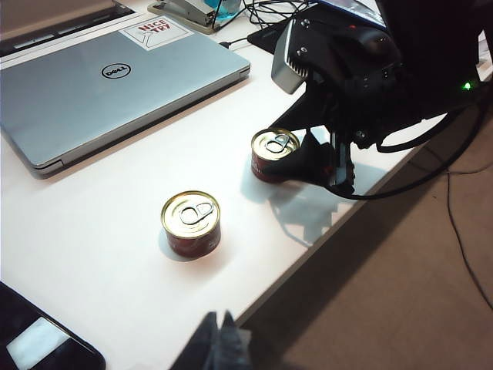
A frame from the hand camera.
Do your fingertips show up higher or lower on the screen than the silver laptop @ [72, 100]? In the photo, the fingertips appear lower than the silver laptop @ [72, 100].
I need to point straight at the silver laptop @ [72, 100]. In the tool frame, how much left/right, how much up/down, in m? Move the gripper 0.226 m left and 0.043 m down.
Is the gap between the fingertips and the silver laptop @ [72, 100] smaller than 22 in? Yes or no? yes
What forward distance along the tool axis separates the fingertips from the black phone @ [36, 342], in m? About 0.110 m, forward only.
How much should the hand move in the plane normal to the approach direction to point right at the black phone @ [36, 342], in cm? To center the black phone @ [36, 342] on the tool axis, the gripper moves 15.8 cm left and 15.6 cm down.
